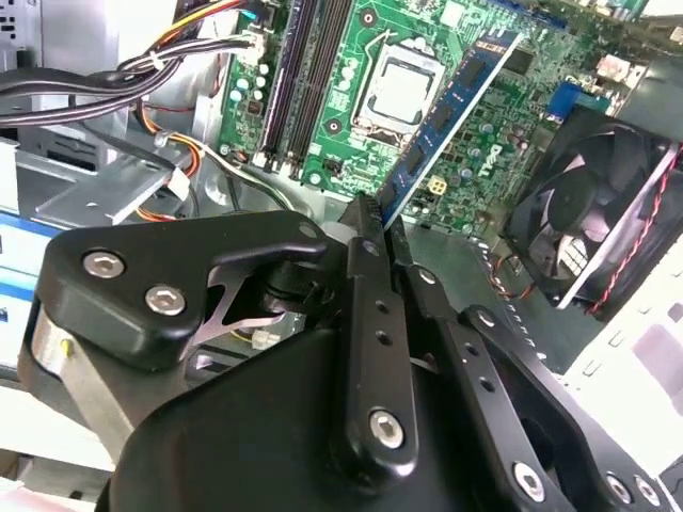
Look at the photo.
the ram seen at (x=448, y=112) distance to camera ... 14.5 cm
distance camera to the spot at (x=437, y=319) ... 10.3 cm
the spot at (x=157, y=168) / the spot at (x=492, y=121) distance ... 23.5 cm
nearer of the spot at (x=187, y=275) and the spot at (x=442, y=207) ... the spot at (x=187, y=275)
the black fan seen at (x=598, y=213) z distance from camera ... 21.1 cm
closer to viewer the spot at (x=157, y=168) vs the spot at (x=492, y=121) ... the spot at (x=157, y=168)
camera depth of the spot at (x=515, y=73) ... 29.2 cm
